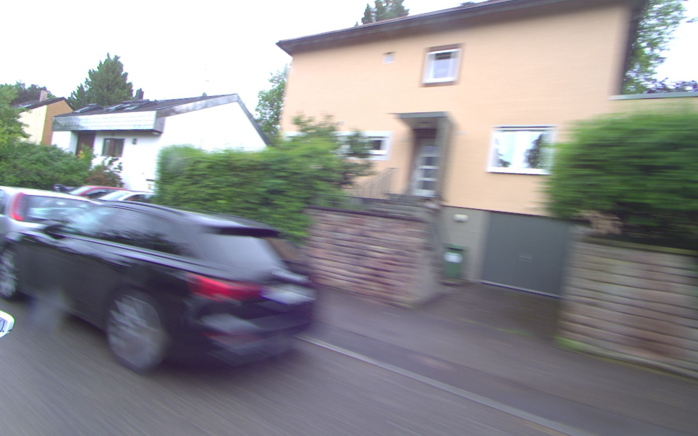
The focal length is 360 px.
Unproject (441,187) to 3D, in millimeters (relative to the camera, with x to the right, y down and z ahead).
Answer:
(2900, -1243, 11425)

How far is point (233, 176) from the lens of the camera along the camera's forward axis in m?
9.76

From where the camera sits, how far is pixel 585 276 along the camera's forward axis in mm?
5607

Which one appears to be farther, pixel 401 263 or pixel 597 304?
pixel 401 263

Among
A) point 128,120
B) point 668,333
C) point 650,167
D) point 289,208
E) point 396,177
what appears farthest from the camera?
point 128,120

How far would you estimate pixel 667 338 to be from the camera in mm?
5064

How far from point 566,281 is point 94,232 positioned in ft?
35.7

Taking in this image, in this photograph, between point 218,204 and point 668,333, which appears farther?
point 218,204

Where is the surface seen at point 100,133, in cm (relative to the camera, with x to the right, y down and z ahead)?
(-1749, -636, 2511)

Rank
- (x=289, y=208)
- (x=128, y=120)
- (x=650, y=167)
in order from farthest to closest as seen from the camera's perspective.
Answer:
(x=128, y=120)
(x=289, y=208)
(x=650, y=167)

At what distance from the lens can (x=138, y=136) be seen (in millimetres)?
22755

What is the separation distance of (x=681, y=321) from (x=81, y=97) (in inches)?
2802

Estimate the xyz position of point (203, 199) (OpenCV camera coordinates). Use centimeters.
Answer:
(-416, -77, 1010)

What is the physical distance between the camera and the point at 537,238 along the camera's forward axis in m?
10.5

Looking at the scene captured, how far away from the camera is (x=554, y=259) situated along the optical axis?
10244mm

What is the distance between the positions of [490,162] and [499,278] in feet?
11.4

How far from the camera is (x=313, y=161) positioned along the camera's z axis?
8439 millimetres

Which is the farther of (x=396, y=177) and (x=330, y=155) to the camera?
(x=396, y=177)

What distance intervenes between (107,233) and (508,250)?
33.4ft

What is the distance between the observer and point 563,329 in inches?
282

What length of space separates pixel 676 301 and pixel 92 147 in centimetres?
3180

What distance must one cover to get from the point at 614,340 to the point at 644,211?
188cm

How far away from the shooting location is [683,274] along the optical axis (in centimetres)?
504
